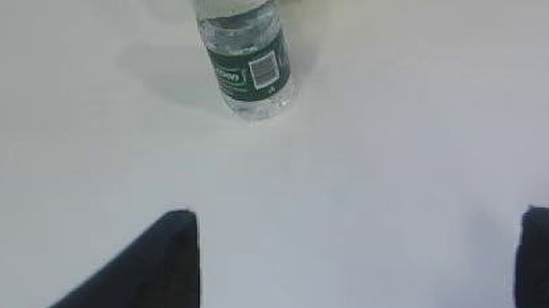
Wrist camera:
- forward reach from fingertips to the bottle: 32.8 cm
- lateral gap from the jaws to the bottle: left 7.6 cm
